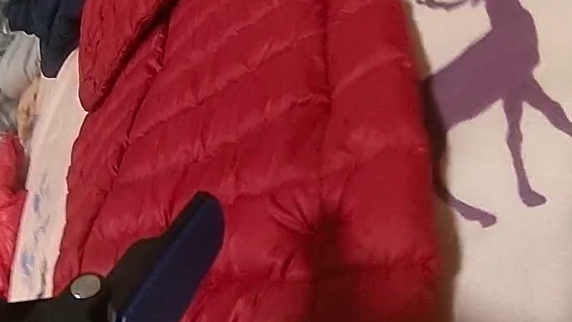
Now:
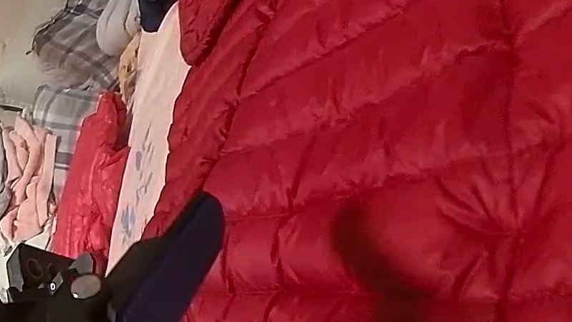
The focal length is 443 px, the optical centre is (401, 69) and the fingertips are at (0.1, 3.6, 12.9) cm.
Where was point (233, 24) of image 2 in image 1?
[126, 74]
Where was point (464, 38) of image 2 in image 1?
[297, 92]
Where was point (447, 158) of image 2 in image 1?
[278, 180]
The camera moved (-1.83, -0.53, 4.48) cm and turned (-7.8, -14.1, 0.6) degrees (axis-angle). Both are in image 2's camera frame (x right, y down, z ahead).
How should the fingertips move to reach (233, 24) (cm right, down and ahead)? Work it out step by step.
In image 1: (126, 74)
Lens distortion: too large to triangulate
Estimated depth ≈ 33.4 cm
Right of the camera ≈ -13.5 cm
Down from the camera ≈ -3.6 cm
Offset = (right, down, depth) − fingertips = (-13.5, -3.6, 33.4) − (0.1, 3.6, 12.9) = (-13.6, -7.2, 20.5) cm
Between the fingers? no
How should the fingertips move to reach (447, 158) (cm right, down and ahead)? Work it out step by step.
In image 1: (278, 180)
Lens distortion: too large to triangulate
Estimated depth ≈ 11.3 cm
Right of the camera = (x − centre x) × depth / focal length = (447 − 401) × 11.3 / 443 = 1.2 cm
Down from the camera = (y − centre y) × depth / focal length = (158 − 69) × 11.3 / 443 = 2.3 cm
Offset = (right, down, depth) − fingertips = (1.2, 2.3, 11.3) − (0.1, 3.6, 12.9) = (1.1, -1.3, -1.6) cm
Between the fingers? maybe
